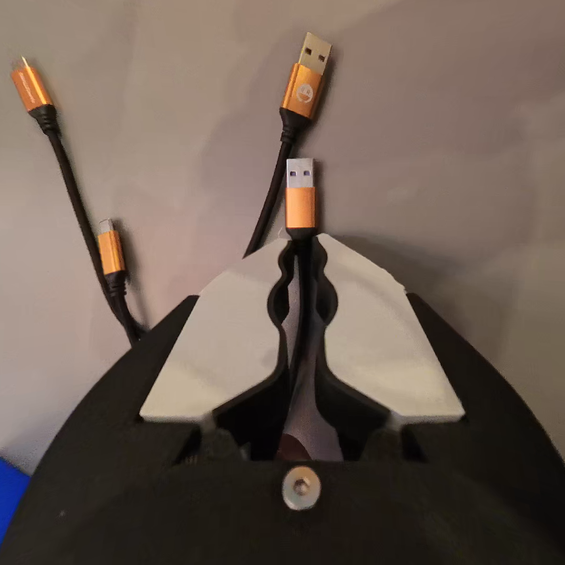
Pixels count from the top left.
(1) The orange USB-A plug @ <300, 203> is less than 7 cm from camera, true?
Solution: no
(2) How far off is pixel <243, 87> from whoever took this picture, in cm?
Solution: ~14.1 cm
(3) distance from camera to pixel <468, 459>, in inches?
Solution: ~2.2 in
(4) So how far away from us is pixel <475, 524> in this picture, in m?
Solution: ~0.045 m
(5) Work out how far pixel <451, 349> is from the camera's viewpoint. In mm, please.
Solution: ~75 mm
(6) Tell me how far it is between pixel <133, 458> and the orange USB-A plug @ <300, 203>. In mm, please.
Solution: ~105 mm
